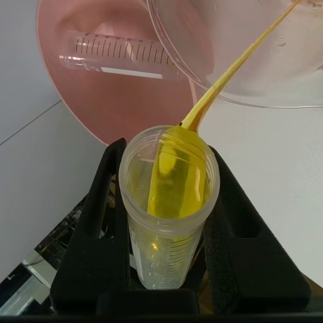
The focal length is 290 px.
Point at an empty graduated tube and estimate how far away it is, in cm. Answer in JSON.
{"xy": [118, 54], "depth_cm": 22.7}
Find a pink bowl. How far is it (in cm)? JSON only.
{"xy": [105, 102], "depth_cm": 28.4}
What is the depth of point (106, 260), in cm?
7.3
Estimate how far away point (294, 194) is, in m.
0.278
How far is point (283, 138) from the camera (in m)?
0.247
